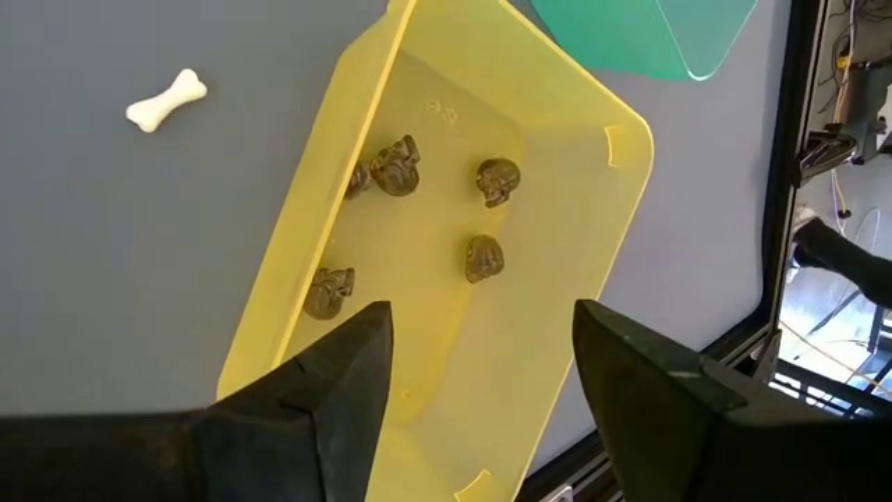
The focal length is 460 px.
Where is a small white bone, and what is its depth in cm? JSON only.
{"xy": [149, 110], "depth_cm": 14.5}
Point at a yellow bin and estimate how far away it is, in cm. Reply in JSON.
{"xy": [453, 77], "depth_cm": 20.1}
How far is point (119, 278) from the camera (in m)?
0.155
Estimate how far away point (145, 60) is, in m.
0.144
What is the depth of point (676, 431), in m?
0.068
